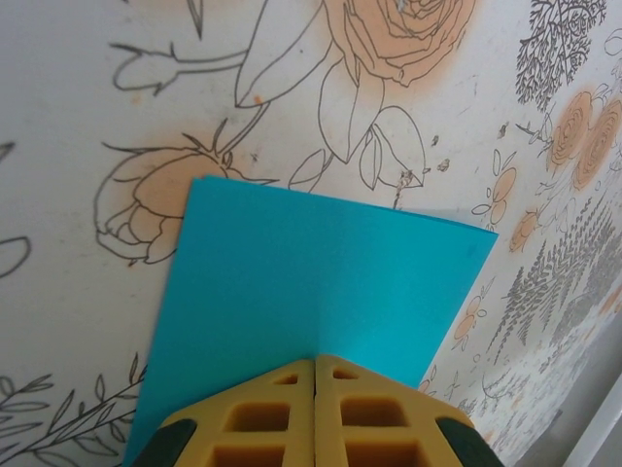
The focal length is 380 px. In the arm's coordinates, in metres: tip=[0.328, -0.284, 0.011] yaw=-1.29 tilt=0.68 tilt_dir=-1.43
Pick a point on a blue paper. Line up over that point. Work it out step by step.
Blue paper: pixel (286, 276)
Spot straight below the gripper: (310, 372)
Gap right in the image ≈ -0.006 m
Gap up in the image ≈ 0.033 m
Image right, in the arm's axes = (cos(yaw), sin(yaw)) = (cos(-1.29), sin(-1.29)) = (0.277, -0.961)
Image up, in the arm's axes = (-sin(yaw), cos(yaw)) = (0.961, 0.277)
Move = gap right · image right + gap up · image up = -0.006 · (0.277, -0.961) + 0.033 · (0.961, 0.277) = (0.030, 0.015) m
Goal = tip + move = (0.328, -0.284) + (0.030, 0.015) = (0.358, -0.269) m
Distance to move = √(0.030² + 0.015²) = 0.034 m
Already lined up (within 0.02 m)? 0.034 ≥ 0.02, so no
